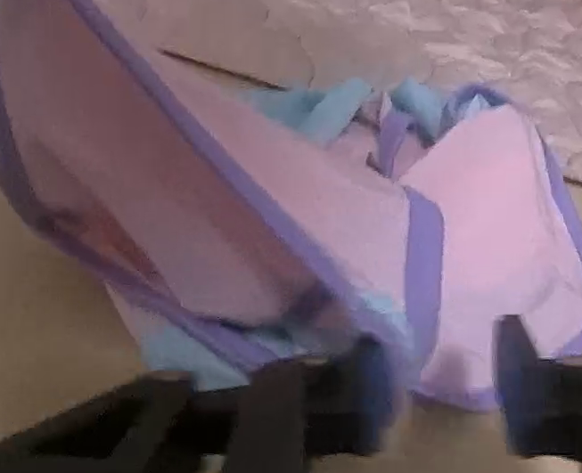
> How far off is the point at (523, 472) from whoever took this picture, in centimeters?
Maybe 18.4 centimeters.
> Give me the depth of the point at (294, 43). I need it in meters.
Close to 0.405 meters.
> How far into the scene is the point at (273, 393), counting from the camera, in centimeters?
The depth is 8.9 centimeters.
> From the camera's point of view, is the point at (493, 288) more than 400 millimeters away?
no
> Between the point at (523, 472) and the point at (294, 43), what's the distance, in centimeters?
Just about 30.1 centimeters.
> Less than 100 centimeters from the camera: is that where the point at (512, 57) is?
yes
